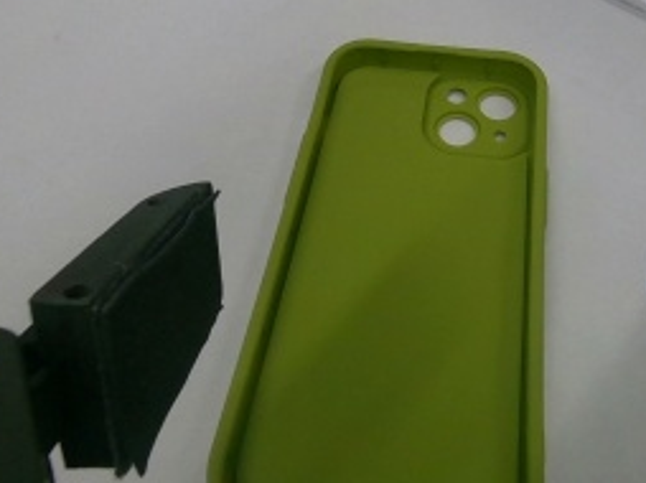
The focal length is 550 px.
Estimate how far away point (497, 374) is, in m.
0.144
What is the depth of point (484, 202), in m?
0.172
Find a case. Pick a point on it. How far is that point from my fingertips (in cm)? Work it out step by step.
Where the fingertips would meet: pixel (426, 214), depth: about 11.4 cm
Case: pixel (413, 303), depth: about 15.5 cm
Ahead = object depth - fingertip depth = 15.5 - 11.4 = 4.1 cm
Right of the fingertips: about 0.0 cm
Down from the fingertips: about 2.8 cm
Straight-line distance = sqrt(ahead^2 + right^2 + down^2) = sqrt(4.1^2 + 0.0^2 + 2.8^2) = 5.0 cm
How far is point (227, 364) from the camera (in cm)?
14.9
